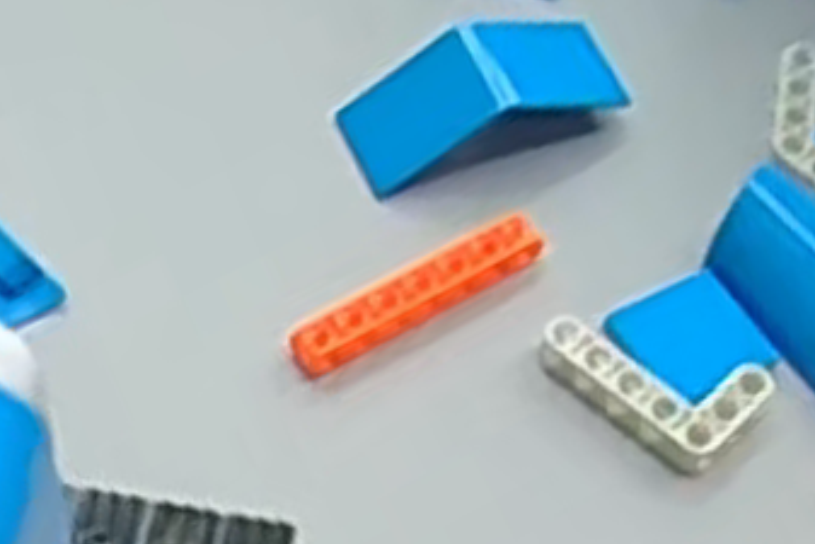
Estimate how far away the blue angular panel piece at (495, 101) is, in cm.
47.8
